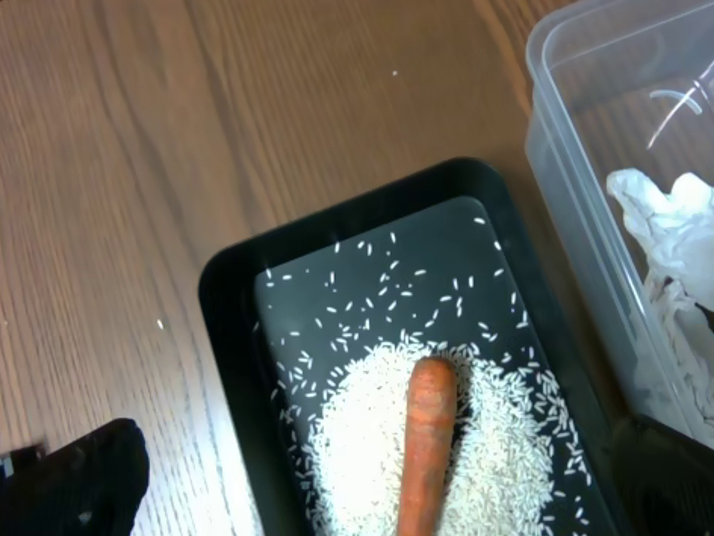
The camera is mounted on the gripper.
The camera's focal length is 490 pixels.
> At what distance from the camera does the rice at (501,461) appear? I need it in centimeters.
Roughly 27.6 cm.
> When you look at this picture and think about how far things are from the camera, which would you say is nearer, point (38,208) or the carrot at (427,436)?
The carrot at (427,436), by the look of it.
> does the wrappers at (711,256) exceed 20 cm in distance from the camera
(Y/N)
Y
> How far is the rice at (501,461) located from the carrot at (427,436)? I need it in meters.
I'd say 0.050 m.
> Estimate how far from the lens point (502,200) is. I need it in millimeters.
Looks like 277 mm.
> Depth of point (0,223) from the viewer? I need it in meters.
Close to 0.370 m.
